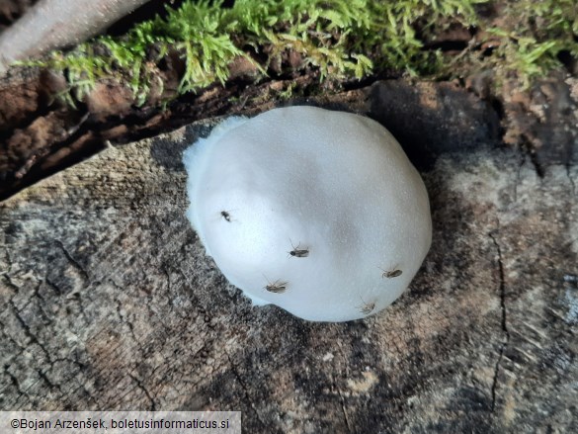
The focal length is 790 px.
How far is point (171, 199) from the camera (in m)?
0.14
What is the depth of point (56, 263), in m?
0.13
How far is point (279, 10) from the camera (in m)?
0.15
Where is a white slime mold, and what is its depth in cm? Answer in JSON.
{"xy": [310, 212], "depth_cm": 13.1}
